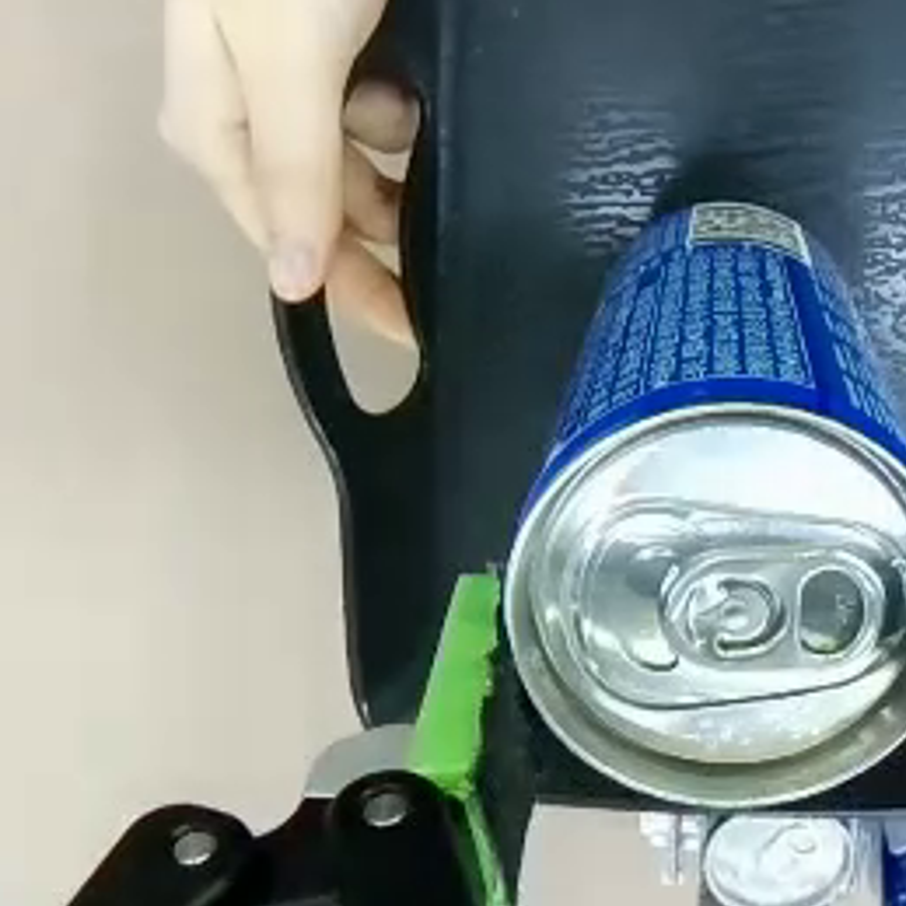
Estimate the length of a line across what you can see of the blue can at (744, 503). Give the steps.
Real span: about 4.9 cm
Edges: (505, 613), (899, 432)
Span in the image = sqrt((899 - 505)^2 + (613 - 432)^2) = 434 px
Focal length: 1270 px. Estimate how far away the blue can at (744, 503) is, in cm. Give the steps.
Distance from the camera = focal length * real span / span in the image = 1270 * 4.9 / 434 = 14.3 cm
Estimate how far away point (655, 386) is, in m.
0.147
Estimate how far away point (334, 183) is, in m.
0.268
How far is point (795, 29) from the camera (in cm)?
29.8
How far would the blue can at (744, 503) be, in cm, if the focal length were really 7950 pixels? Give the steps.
Distance from the camera = focal length * real span / span in the image = 7950 * 4.9 / 434 = 89.8 cm
